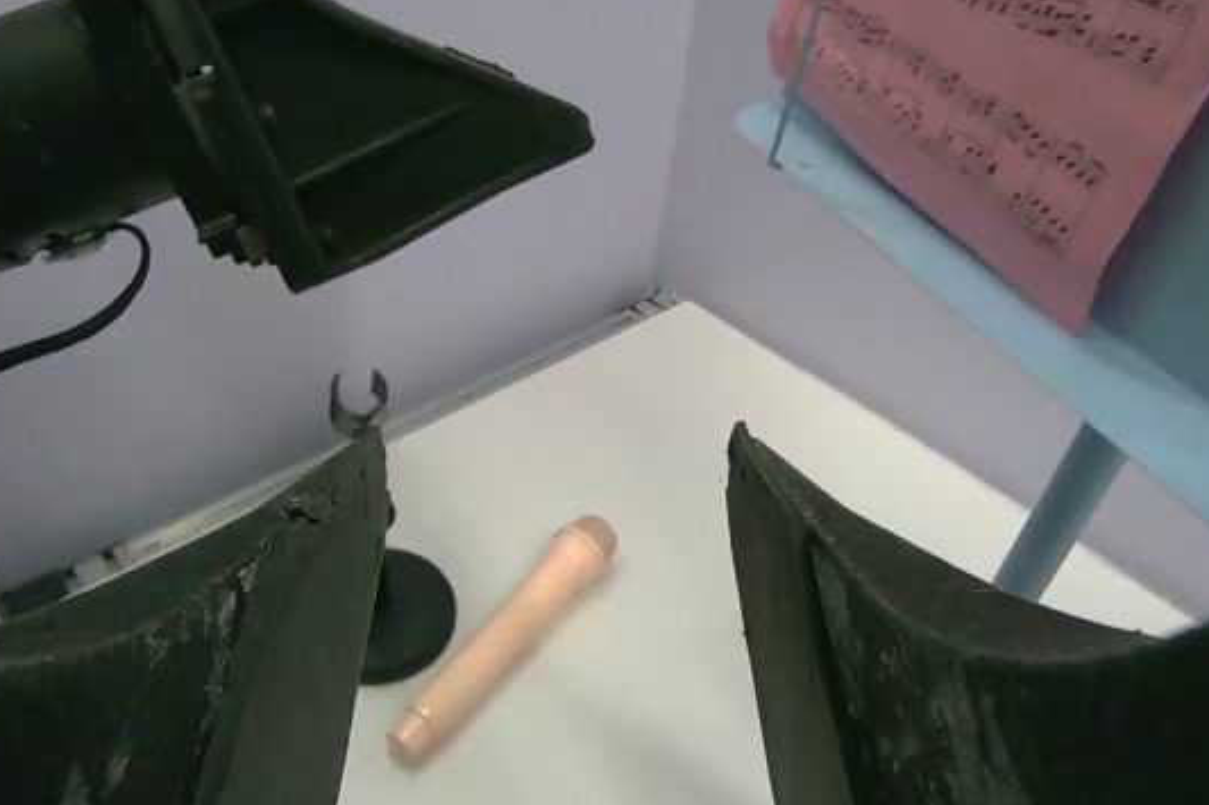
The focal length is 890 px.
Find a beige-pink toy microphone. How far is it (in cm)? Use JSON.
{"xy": [577, 558], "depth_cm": 69.2}
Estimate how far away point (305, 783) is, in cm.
10.4
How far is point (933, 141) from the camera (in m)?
0.312
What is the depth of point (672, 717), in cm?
63.5
